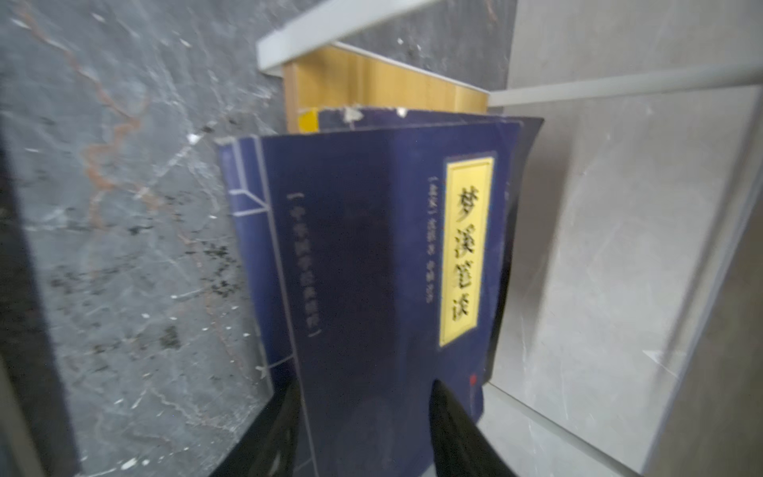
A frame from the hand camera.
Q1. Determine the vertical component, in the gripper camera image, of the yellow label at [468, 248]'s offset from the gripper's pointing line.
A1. up: 0.021 meters

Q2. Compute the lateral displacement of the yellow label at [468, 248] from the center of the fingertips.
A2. right: 0.053 meters

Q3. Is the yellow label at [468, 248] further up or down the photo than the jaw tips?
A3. up

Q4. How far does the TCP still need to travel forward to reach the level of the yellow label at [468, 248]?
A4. 0.062 meters

